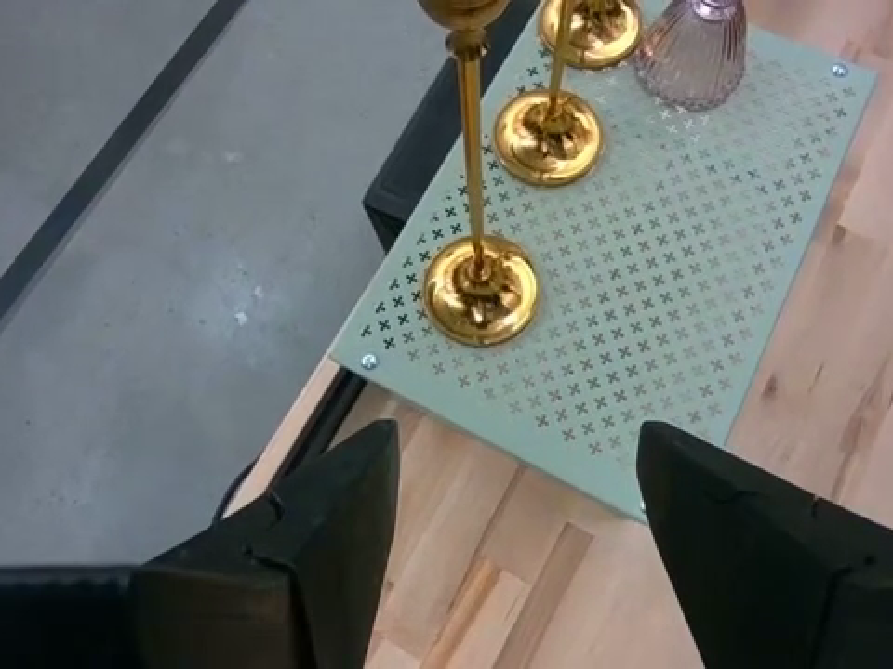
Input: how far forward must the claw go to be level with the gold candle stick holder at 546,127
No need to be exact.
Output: 0.29 metres
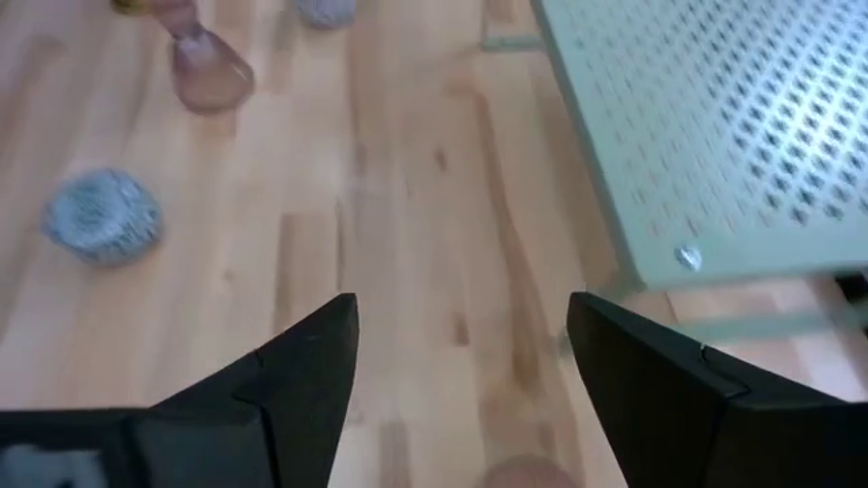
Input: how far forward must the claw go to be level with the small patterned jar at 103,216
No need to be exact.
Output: 0.18 metres
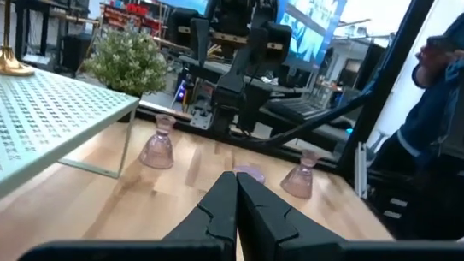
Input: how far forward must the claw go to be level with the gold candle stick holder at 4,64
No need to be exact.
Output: 0.26 metres
